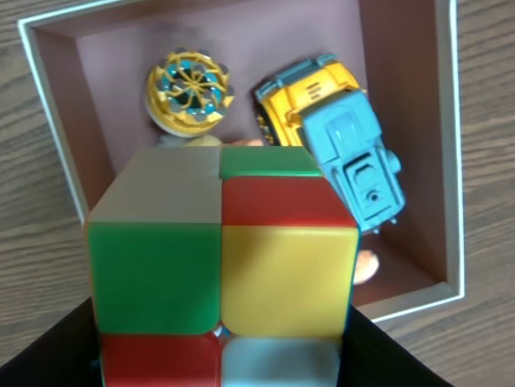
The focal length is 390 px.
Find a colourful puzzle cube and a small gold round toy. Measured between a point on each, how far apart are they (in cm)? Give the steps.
Colourful puzzle cube: at (221, 268), depth ≈ 6.7 cm
Small gold round toy: at (190, 90), depth ≈ 22.3 cm
Offset in the image plane ≈ 6.7 cm
Depth offset = 22.3 - 6.7 = 15.6 cm
Distance = √(offset in the image plane² + depth offset²) = √(6.7² + 15.6²) = 17.0 cm
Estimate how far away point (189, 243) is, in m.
0.066
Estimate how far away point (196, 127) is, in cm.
22.8
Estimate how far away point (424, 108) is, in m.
0.209
